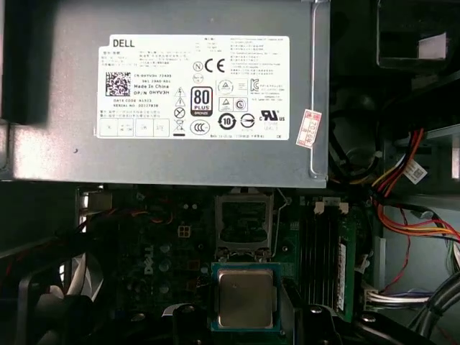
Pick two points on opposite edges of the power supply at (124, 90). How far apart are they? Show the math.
True size ≈ 12.5 cm
Opposite edges: (9, 89), (328, 94)
Apparent size = √((328 - 9)² + (94 - 89)²) = 319 px
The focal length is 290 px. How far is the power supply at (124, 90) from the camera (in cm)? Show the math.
Depth = focal length × true size / apparent size = 290 × 12.5 / 319 = 11.4 cm
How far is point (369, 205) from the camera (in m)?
0.255
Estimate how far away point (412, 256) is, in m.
0.258
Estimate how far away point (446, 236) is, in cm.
20.6
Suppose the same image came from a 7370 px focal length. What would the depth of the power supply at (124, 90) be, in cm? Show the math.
Depth = focal length × true size / apparent size = 7370 × 12.5 / 319 = 288.8 cm
